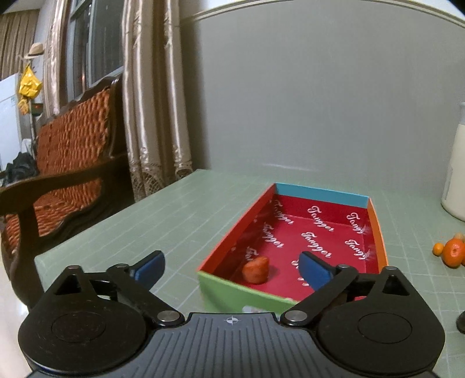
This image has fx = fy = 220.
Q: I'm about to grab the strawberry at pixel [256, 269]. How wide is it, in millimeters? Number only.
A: 31
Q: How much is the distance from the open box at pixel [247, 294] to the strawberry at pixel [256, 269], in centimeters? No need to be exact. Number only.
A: 7
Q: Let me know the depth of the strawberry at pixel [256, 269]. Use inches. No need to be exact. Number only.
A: 9
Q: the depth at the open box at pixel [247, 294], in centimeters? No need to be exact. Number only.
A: 16
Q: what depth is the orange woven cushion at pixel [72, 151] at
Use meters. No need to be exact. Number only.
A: 0.88
